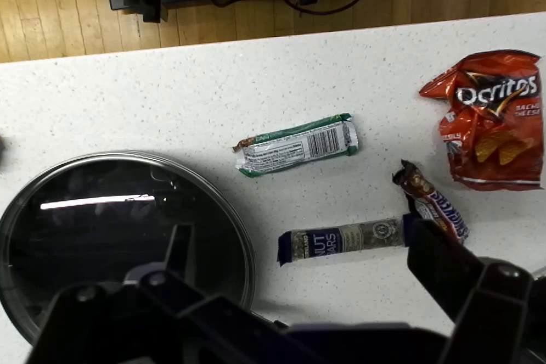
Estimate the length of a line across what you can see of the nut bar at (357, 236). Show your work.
Real size ≈ 14.7 cm
Opposite edges: (278, 249), (404, 229)
Size in pixels = √((404 - 278)² + (249 - 229)²) = 128 px
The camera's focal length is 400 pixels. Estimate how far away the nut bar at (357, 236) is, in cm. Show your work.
Distance from the camera = focal length × real size / size in pixels = 400 × 14.7 / 128 = 45.9 cm
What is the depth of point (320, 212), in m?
0.475
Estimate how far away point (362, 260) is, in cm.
49.6
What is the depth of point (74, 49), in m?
1.225
